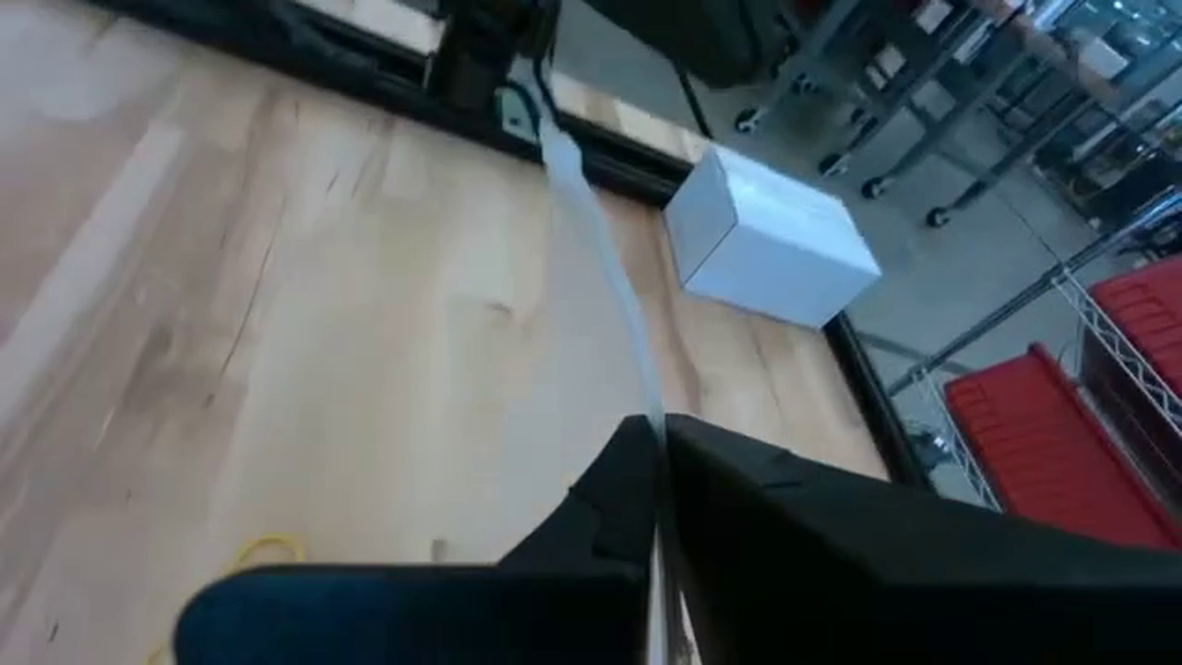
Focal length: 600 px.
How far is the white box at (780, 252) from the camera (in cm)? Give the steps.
Real size ≈ 18.2 cm
Endpoints: (670, 203), (862, 289)
Size in pixels = √((862 − 670)² + (289 − 203)²) = 210 px
Distance from the camera = focal length × real size ÷ size in pixels = 600 × 18.2 ÷ 210 = 52.0 cm
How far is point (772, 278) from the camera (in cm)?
49.4
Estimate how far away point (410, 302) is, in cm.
35.1
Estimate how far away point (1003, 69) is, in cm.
287.8
